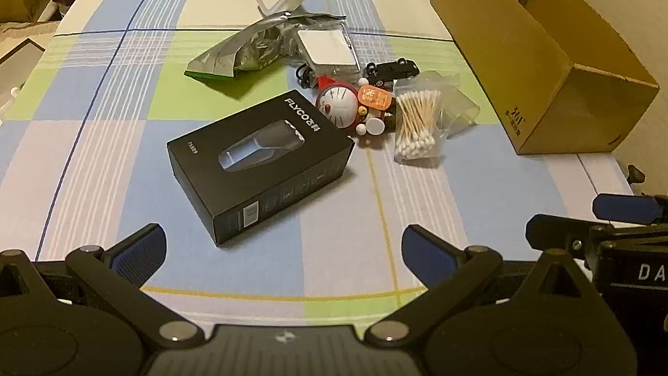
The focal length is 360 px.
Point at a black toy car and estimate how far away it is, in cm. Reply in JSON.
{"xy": [393, 70], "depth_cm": 40.3}
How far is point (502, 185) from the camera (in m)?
0.324
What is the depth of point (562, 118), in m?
0.305
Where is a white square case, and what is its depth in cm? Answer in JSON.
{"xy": [328, 51], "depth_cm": 38.5}
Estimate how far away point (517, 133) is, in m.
0.353
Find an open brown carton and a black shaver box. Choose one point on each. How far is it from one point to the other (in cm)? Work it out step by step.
Open brown carton: at (536, 51), depth ≈ 30.6 cm
Black shaver box: at (260, 166), depth ≈ 27.1 cm
Offset across the image ≈ 30.7 cm
Depth offset = 30.6 - 27.1 = 3.5 cm
Total distance = sqrt(offset across the image^2 + depth offset^2) = sqrt(30.7^2 + 3.5^2) = 30.9 cm
